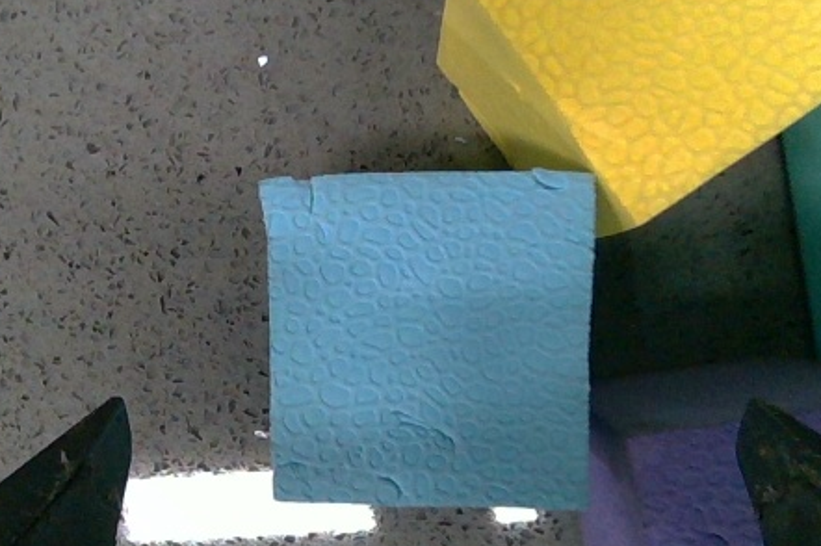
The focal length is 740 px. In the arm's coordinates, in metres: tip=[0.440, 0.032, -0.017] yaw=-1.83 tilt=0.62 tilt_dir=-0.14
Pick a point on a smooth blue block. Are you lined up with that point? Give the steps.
Smooth blue block: pixel (430, 290)
Going straight down, the gripper lands at: (417, 397)
Gap right in the image ≈ 0.001 m
Gap up in the image ≈ 0.019 m
Image right, in the arm's axes = (cos(yaw), sin(yaw)) = (cos(-1.83), sin(-1.83)) = (-0.256, -0.967)
Image up, in the arm's axes = (-sin(yaw), cos(yaw)) = (0.967, -0.256)
Move = gap right × image right + gap up × image up = 0.001 × (-0.256, -0.967) + 0.019 × (0.967, -0.256) = (0.018, -0.006) m
Target = tip + move = (0.440, 0.032) + (0.018, -0.006) = (0.458, 0.026) m
Length of the move = √(0.018² + (-0.006)²) = 0.019 m
Lined up (within 0.02 m)? 0.019 < 0.02, so yes
